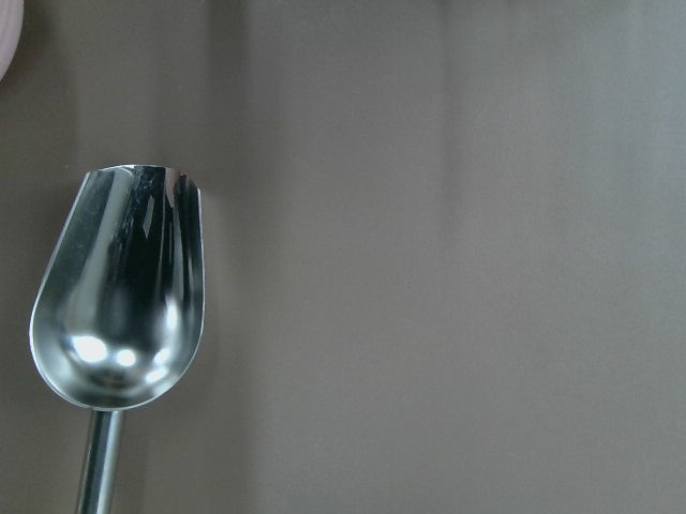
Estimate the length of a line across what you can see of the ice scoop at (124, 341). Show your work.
True span ≈ 9.6 cm
Endpoints: (33, 307), (189, 365)
Apparent span = sqrt((189 - 33)^2 + (365 - 307)^2) = 166 px
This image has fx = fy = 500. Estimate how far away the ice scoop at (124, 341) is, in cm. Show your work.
Distance = focal length * true span / apparent span = 500 * 9.6 / 166 = 28.9 cm
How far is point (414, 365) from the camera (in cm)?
33.4
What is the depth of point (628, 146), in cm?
33.2
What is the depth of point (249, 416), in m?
0.332
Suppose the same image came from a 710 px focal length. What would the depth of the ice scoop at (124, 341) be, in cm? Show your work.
Distance = focal length * true span / apparent span = 710 * 9.6 / 166 = 41.1 cm
